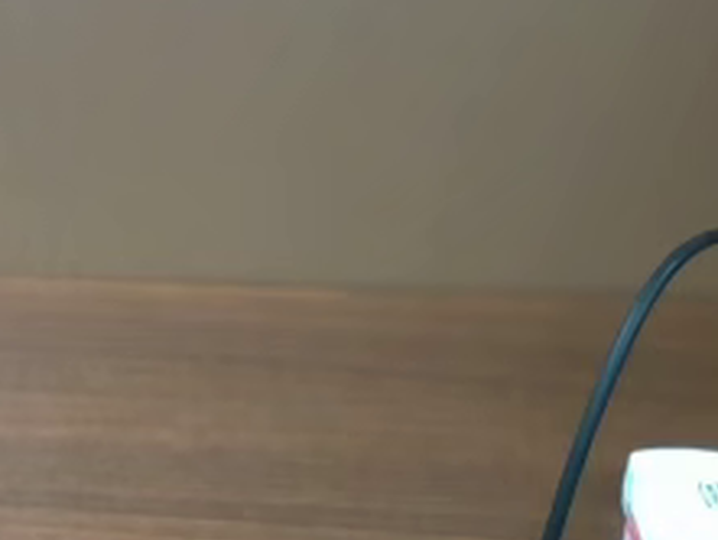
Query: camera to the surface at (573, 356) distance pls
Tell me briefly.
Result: The estimated depth of the surface at (573, 356) from the camera is 56.9 cm.
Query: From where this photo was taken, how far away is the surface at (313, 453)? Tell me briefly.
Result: From the viewpoint of this photo, the surface at (313, 453) is 47.2 cm away.
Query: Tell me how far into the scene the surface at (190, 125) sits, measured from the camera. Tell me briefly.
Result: Seen from the camera, the surface at (190, 125) lies at a depth of 61.1 cm.
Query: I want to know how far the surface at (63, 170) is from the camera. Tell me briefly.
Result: Seen from the camera, the surface at (63, 170) lies at a depth of 62.2 cm.
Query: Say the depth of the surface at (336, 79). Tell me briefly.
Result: The camera sees the surface at (336, 79) at a depth of 60.1 cm.
